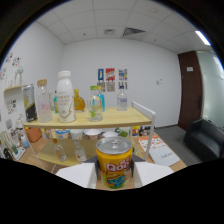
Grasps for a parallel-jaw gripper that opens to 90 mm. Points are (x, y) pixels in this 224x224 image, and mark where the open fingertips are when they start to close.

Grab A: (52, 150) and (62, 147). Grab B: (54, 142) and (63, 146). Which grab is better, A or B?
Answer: B

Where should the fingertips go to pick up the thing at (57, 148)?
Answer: [[52, 148], [62, 145]]

